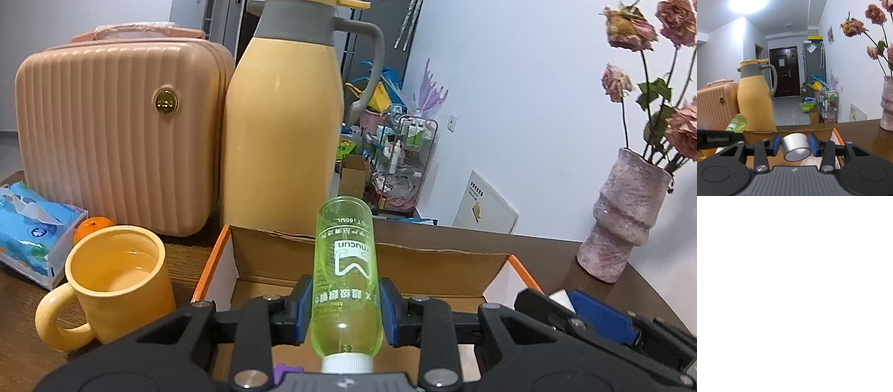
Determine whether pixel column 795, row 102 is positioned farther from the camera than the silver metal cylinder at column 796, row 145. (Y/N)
Y
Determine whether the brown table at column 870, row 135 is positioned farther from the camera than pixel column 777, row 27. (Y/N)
N
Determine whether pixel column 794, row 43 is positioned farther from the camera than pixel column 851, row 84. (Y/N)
Y
